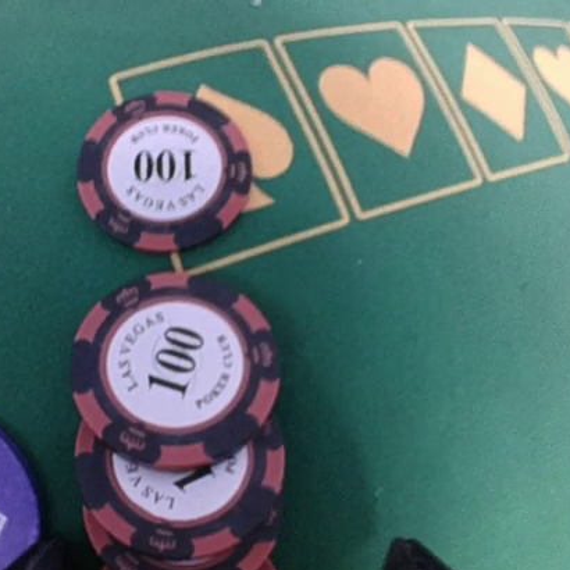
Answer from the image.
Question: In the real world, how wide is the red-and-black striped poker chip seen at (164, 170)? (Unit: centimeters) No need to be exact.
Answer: 4

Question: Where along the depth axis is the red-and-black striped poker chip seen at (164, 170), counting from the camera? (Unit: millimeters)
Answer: 102

